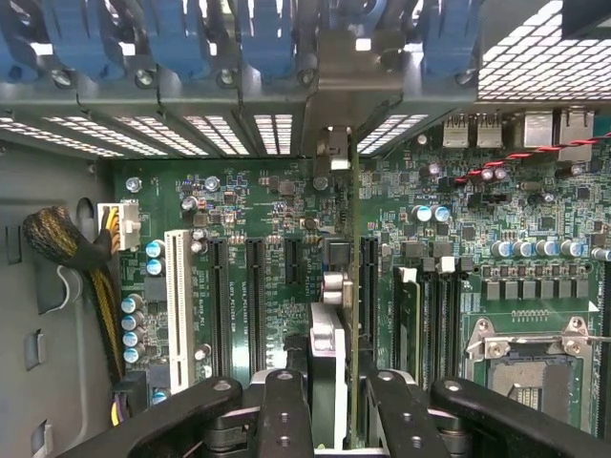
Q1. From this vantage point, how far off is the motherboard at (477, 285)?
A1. Approx. 21.0 centimetres

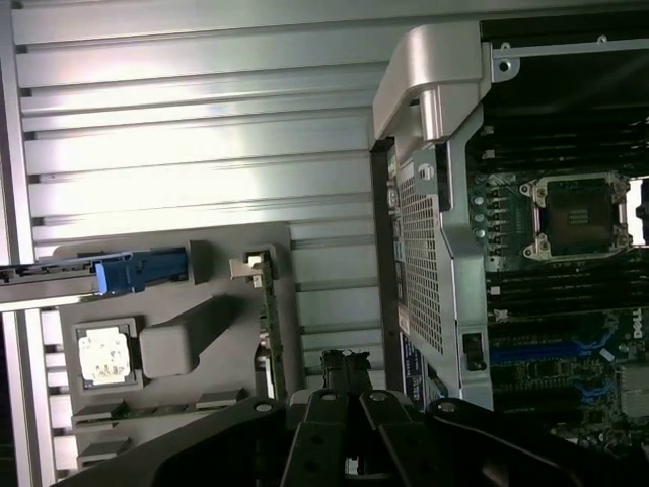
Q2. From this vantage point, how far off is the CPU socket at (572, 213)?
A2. Approx. 34.7 centimetres

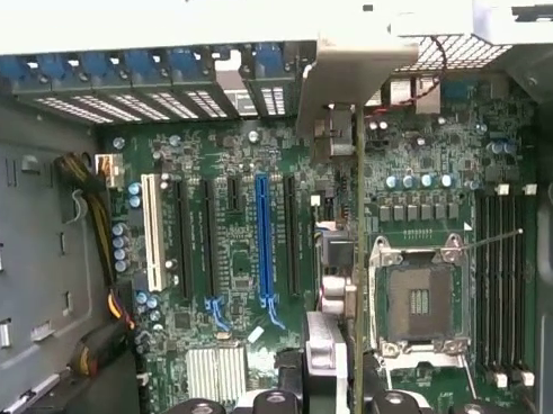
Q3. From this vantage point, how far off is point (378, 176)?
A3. Approx. 32.7 centimetres

